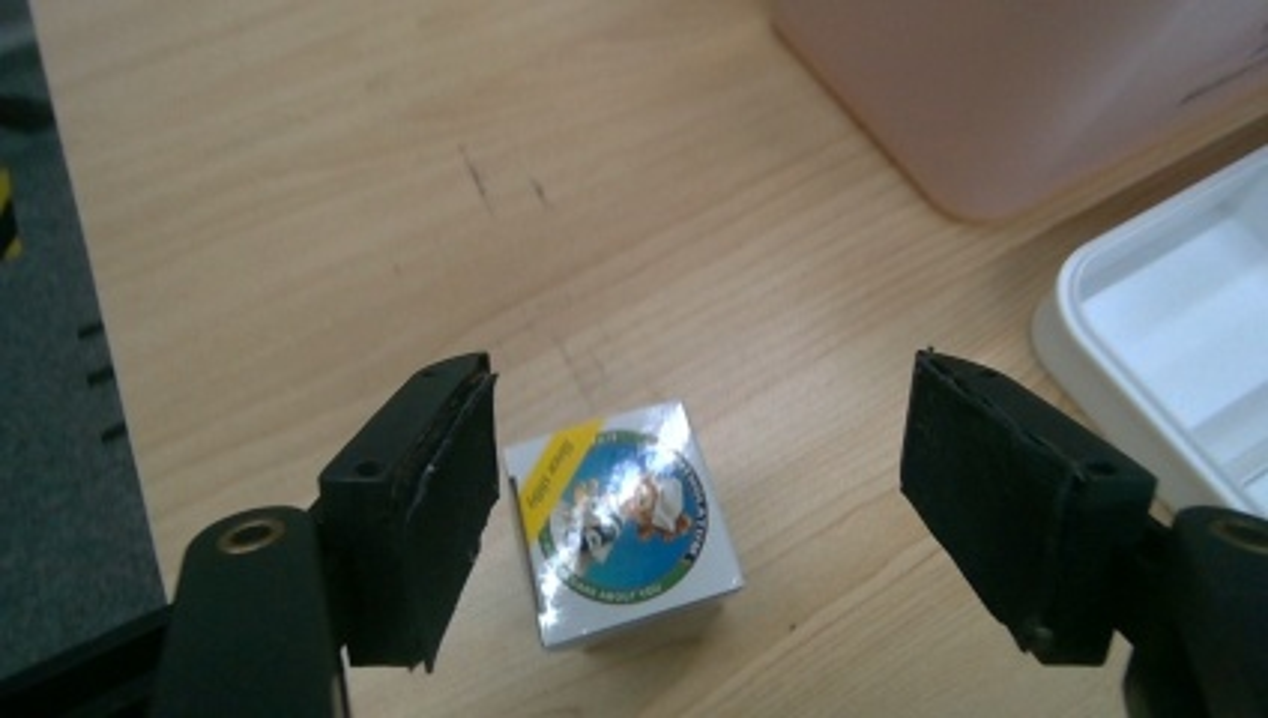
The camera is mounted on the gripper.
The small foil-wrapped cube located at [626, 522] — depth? Depth: 143 millimeters.
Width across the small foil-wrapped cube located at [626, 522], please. I'd say 41 millimeters.
